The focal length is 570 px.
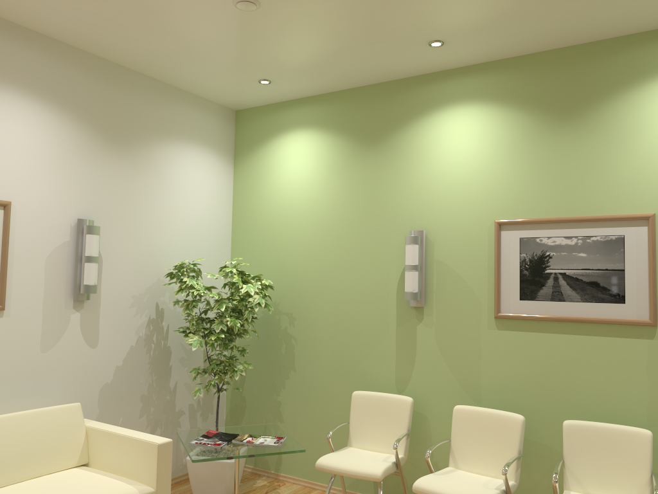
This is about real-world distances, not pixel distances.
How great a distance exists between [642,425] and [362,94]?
10.3ft

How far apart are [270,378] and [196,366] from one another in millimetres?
665

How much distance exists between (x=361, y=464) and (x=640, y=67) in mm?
3145

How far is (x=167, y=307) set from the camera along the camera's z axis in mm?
4760

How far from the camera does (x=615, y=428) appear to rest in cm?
345

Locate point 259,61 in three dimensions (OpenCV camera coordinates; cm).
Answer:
(-52, -139, 428)

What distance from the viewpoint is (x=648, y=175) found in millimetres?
3576

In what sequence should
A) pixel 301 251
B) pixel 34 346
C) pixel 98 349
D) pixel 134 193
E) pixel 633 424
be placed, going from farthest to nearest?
pixel 301 251 > pixel 134 193 > pixel 98 349 > pixel 34 346 > pixel 633 424

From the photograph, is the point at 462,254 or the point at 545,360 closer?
the point at 545,360

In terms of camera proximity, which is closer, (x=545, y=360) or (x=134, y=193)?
(x=545, y=360)

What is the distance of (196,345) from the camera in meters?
4.41

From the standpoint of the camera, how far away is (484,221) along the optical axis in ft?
13.5

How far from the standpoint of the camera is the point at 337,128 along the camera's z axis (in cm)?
486

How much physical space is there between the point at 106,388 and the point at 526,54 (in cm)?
391

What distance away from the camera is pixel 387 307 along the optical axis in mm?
4494

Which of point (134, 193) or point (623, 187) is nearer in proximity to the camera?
point (623, 187)

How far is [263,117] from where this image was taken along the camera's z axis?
532 cm

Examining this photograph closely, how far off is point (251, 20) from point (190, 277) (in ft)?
6.56

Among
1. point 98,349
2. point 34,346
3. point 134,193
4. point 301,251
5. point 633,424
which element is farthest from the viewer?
point 301,251

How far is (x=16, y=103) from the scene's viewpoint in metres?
3.73

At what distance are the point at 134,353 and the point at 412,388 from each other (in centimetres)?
218

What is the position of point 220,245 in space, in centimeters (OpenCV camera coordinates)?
(-101, -1, 531)

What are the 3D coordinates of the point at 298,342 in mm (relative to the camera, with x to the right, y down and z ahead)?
(-264, 826, 4932)
